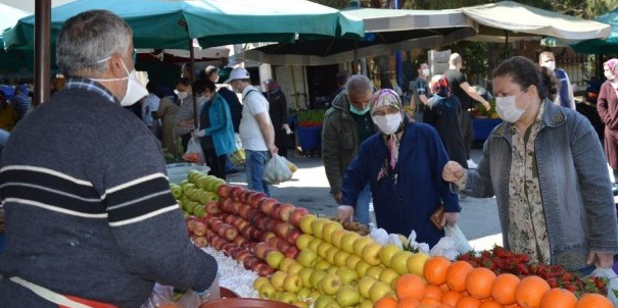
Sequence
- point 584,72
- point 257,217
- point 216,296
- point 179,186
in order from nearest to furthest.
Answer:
point 216,296, point 257,217, point 179,186, point 584,72

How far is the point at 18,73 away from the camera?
68.3 ft

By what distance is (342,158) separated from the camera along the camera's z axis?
7.16 metres

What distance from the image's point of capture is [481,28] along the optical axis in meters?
15.3

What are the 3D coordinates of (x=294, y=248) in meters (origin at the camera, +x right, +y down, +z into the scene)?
(-0.08, 0.51, 4.21)

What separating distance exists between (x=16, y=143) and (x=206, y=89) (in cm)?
815

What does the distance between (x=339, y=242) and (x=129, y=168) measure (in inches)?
68.3

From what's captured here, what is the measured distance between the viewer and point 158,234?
7.50ft

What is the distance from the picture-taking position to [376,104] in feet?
16.4

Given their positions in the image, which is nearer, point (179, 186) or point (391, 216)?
point (391, 216)

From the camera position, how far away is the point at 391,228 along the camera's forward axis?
17.0ft

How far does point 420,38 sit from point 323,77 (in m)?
10.0

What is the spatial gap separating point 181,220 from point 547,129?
6.95ft

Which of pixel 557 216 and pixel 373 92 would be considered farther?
pixel 373 92

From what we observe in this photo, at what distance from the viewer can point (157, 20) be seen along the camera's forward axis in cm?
704

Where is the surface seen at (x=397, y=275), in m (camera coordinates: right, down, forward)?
(0.38, 0.52, 3.30)

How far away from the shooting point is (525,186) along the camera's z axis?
12.7 feet

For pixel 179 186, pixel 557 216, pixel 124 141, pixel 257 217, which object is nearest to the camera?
pixel 124 141

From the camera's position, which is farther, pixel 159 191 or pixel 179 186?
pixel 179 186

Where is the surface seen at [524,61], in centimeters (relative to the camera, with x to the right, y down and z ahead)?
(108, -46, 390)

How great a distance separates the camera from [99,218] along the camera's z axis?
2316 mm

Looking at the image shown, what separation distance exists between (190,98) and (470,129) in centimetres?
429

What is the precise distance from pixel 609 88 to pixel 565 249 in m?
7.25
